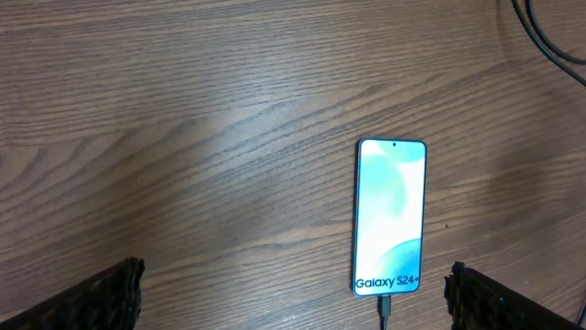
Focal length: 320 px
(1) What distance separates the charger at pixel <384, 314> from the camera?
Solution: roughly 0.328 m
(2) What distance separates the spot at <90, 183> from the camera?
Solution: roughly 0.266 m
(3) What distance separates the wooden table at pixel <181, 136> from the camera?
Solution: roughly 0.281 m
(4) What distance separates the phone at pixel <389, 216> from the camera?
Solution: roughly 0.322 m
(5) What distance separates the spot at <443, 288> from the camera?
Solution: roughly 0.350 m
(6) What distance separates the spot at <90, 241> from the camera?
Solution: roughly 0.267 m
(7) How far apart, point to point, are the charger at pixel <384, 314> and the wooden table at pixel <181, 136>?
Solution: roughly 0.266 m
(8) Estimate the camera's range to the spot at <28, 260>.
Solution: roughly 0.257 m
